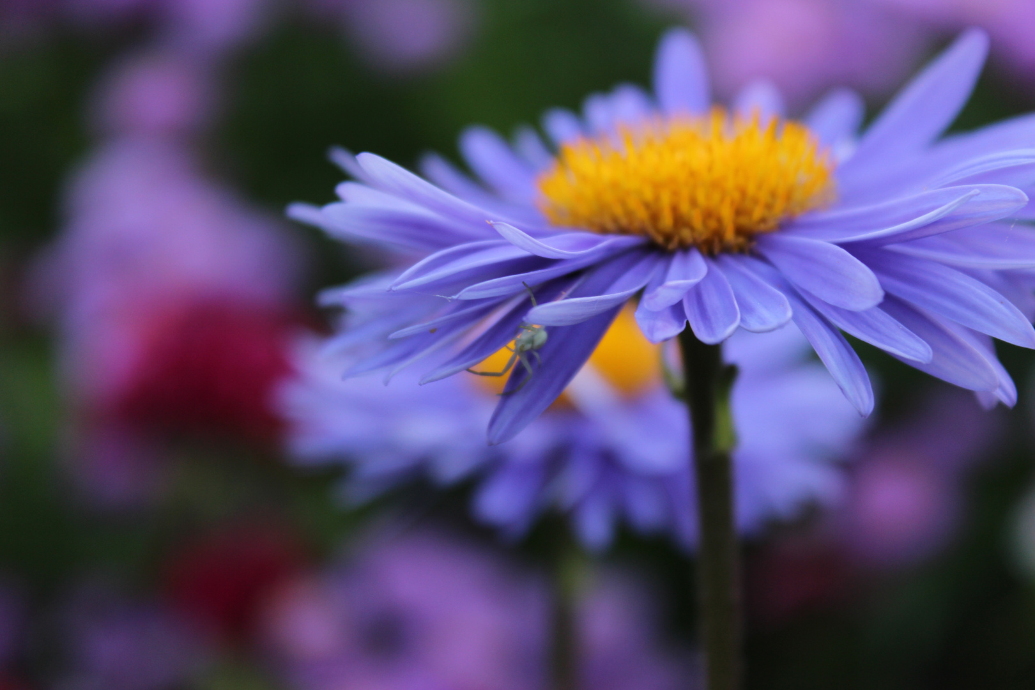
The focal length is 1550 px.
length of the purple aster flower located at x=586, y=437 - 4.1 centimetres
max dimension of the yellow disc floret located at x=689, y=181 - 1.7 centimetres
